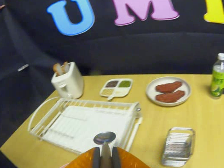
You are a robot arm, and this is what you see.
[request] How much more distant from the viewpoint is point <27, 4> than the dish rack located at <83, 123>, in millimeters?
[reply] 153 millimeters
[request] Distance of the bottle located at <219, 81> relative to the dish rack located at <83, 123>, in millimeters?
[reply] 575 millimeters
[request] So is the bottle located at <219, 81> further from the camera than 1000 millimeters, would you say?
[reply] no
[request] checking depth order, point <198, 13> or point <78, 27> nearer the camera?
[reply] point <198, 13>
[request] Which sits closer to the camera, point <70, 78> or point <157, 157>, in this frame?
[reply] point <157, 157>
